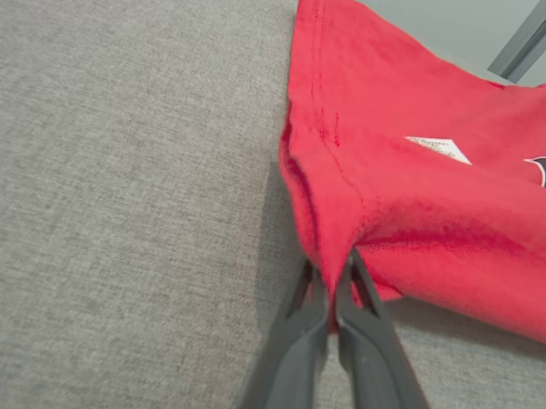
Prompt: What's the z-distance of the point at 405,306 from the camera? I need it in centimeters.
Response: 14.0 cm

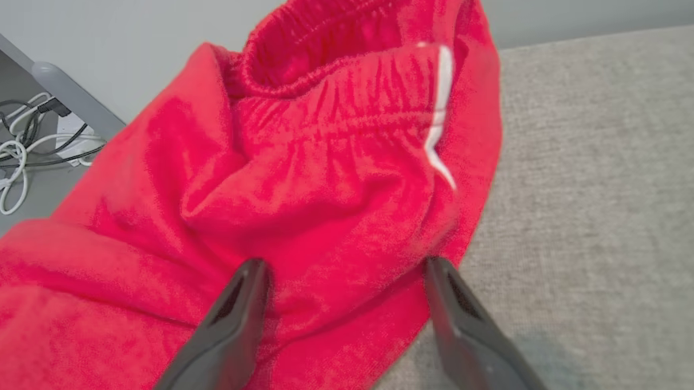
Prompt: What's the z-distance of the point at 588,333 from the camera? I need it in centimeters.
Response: 8.2 cm

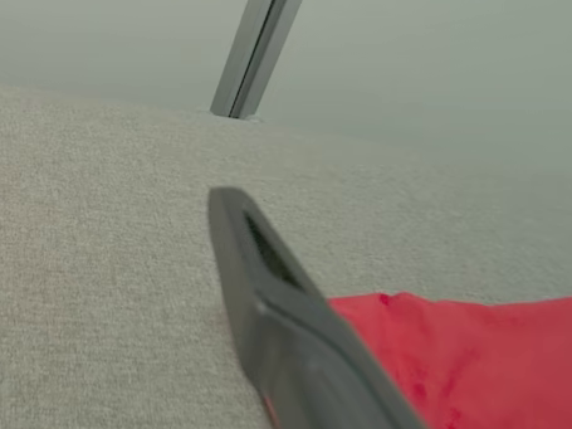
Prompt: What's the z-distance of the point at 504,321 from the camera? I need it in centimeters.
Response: 32.2 cm

